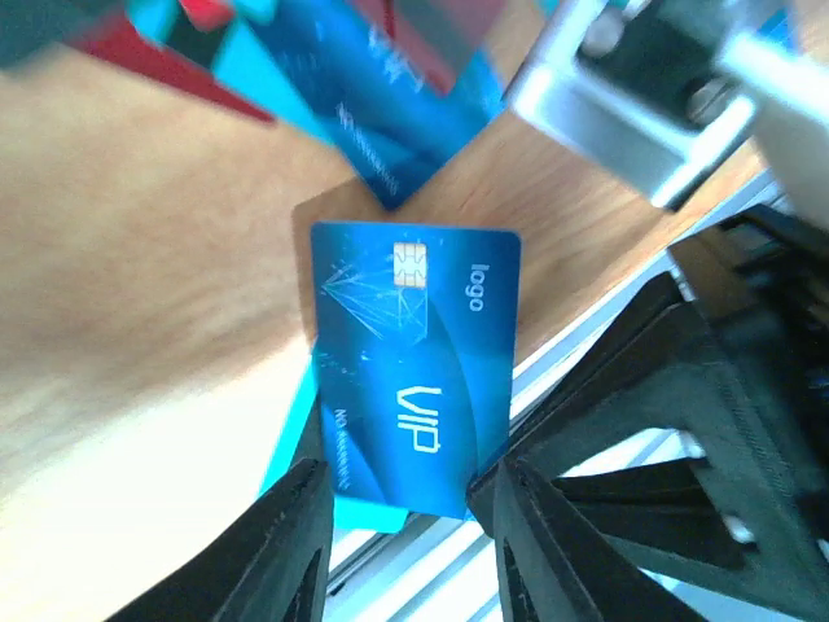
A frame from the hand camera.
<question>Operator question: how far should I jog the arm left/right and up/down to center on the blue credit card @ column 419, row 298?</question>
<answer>Right 0.001 m, up 0.018 m.</answer>
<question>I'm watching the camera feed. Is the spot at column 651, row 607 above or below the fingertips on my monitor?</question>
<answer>Below.</answer>
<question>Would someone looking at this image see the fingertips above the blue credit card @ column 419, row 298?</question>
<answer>No.</answer>
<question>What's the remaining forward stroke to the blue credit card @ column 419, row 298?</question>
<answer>0.045 m.</answer>
